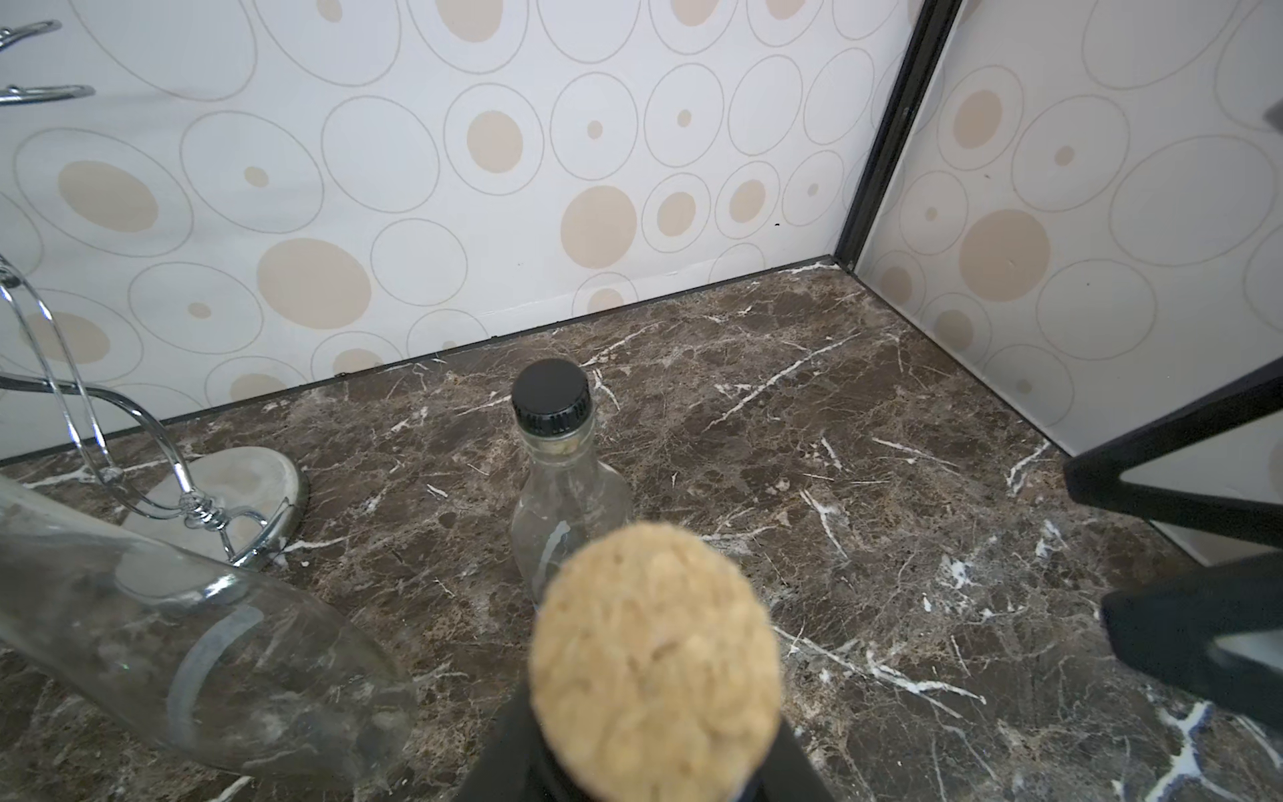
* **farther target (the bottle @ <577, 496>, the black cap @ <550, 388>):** The bottle.
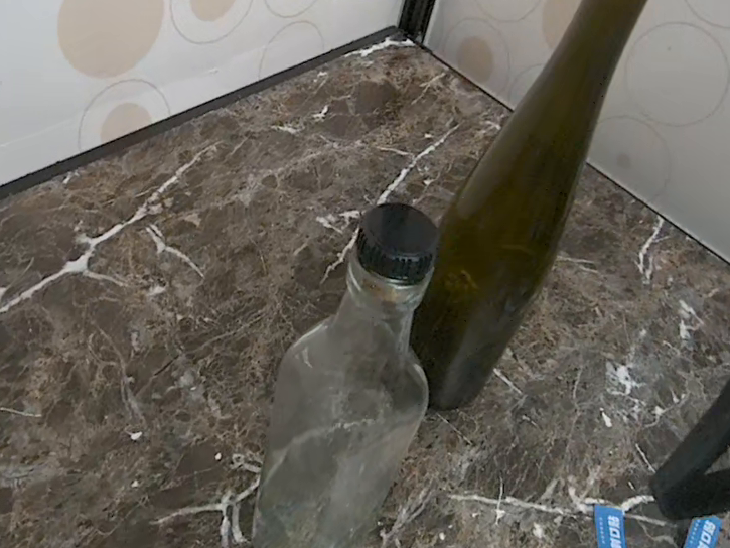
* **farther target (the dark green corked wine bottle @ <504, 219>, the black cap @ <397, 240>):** The dark green corked wine bottle.
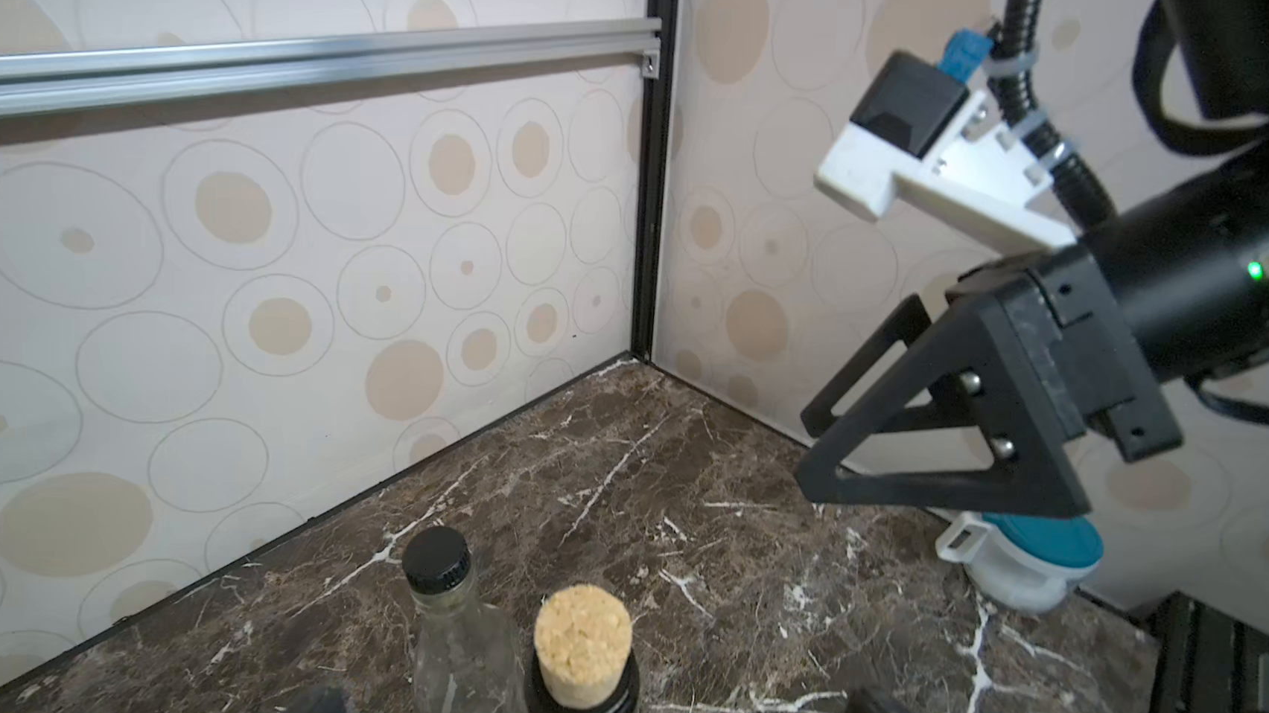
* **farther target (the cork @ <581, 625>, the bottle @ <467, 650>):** The bottle.
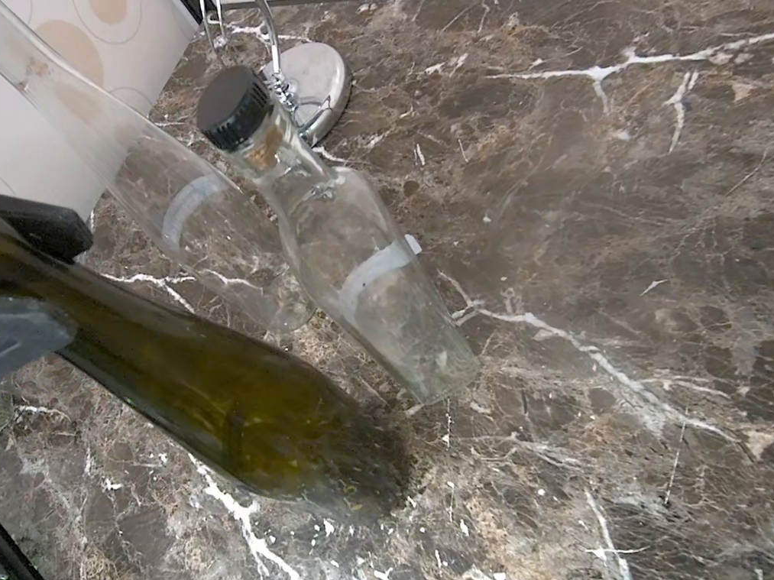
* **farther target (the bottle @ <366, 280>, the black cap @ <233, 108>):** The bottle.
